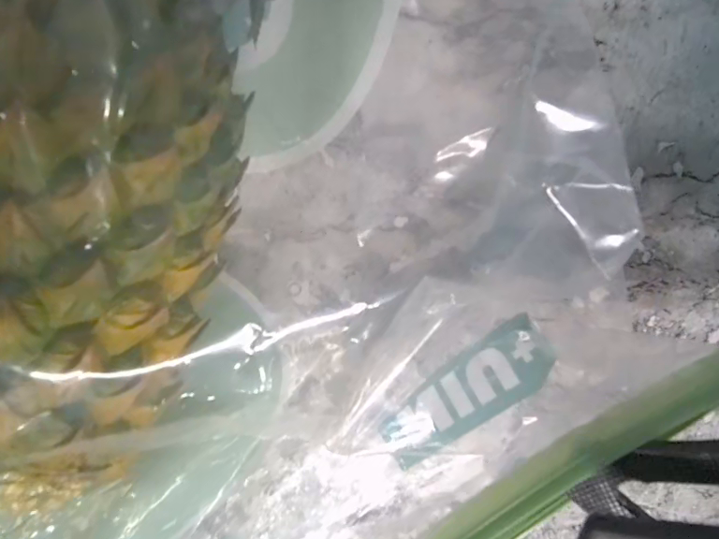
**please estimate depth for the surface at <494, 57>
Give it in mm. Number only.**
236

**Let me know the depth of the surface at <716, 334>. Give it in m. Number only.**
0.307

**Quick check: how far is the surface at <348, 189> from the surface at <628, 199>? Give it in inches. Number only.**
4.7

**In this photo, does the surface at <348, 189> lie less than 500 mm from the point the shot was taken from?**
Yes

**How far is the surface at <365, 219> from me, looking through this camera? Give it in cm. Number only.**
23.6

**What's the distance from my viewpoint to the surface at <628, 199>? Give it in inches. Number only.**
10.7

